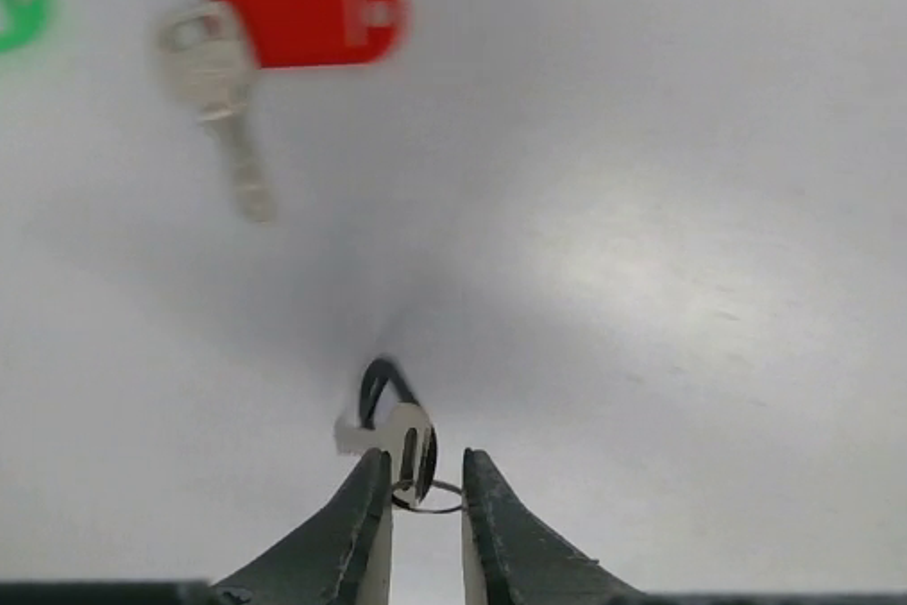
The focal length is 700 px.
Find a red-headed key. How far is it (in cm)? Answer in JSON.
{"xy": [308, 13], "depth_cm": 16.8}
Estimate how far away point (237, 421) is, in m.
0.201
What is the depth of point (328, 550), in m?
0.089
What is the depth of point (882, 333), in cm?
18.7
